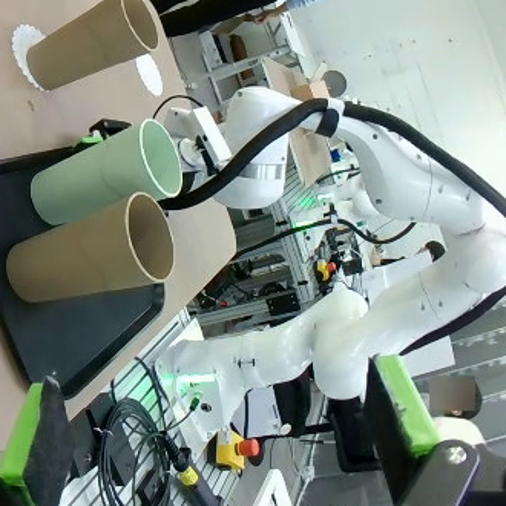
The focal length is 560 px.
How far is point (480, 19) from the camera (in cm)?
476.4
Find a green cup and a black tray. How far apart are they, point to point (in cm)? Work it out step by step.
Green cup: at (135, 160), depth ≈ 55.6 cm
Black tray: at (66, 339), depth ≈ 61.4 cm
Gap across the image ≈ 21.4 cm
Depth gap = 61.4 - 55.6 = 5.8 cm
Total distance = sqrt(gap across the image^2 + depth gap^2) = sqrt(21.4^2 + 5.8^2) = 22.2 cm
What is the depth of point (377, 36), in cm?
516.3
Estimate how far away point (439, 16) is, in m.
4.889
